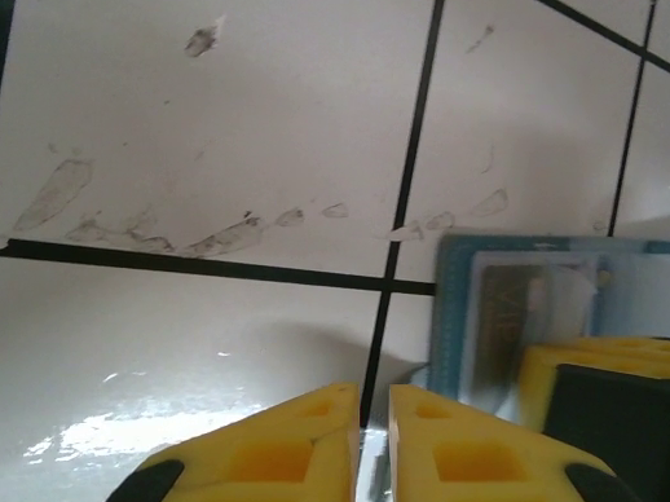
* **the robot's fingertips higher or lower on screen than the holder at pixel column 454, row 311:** lower
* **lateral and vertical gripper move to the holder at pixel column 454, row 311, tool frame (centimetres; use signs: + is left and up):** -2.6, -2.4
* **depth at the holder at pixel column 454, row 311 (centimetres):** 16.1
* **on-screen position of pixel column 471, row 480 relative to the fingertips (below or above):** below
